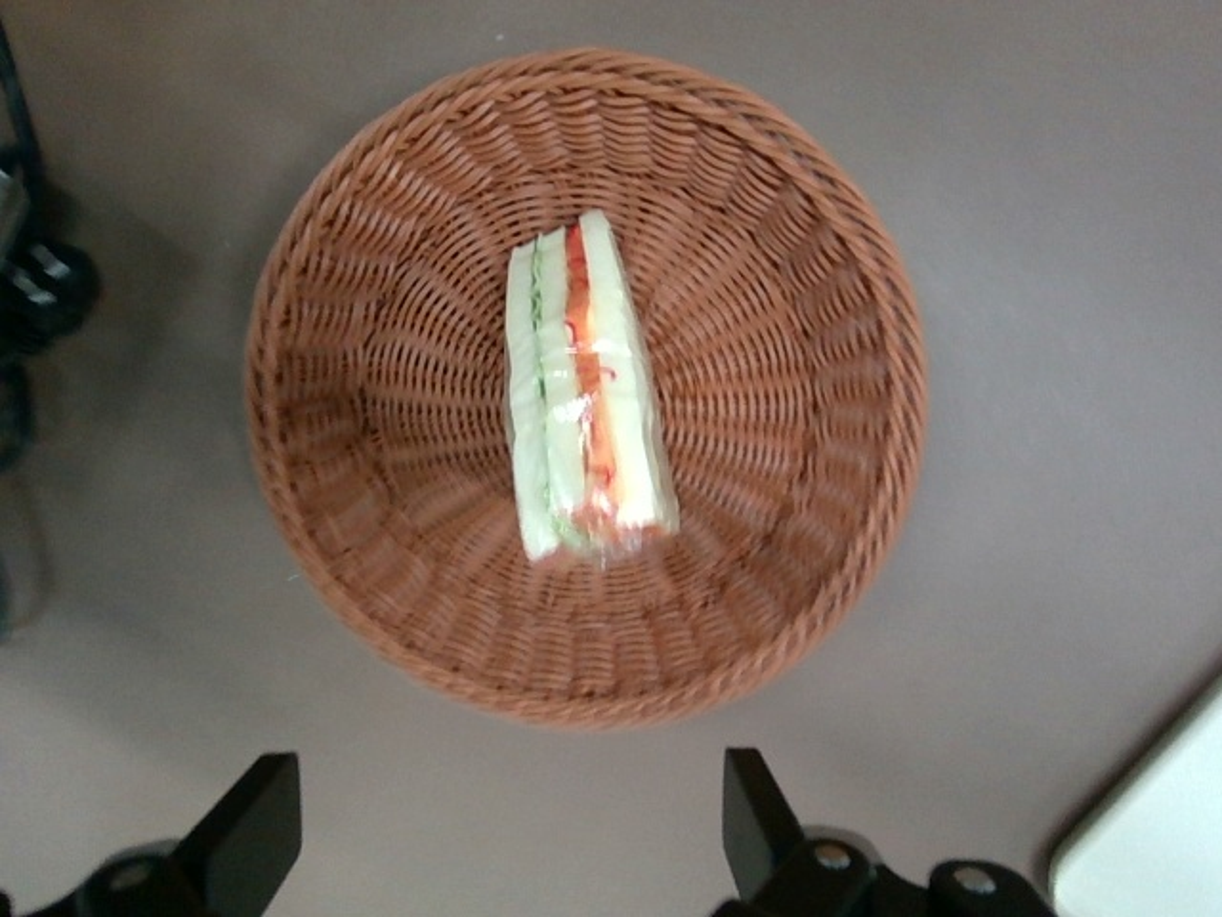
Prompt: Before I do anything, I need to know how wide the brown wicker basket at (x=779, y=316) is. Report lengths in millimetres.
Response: 286

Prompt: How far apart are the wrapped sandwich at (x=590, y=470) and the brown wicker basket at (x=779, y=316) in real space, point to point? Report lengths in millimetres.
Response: 141

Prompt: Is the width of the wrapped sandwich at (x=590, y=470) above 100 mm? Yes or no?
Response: No

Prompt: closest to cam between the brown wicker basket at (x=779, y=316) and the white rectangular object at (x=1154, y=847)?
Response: brown wicker basket

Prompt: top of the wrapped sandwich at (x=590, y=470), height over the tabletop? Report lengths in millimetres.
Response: 131

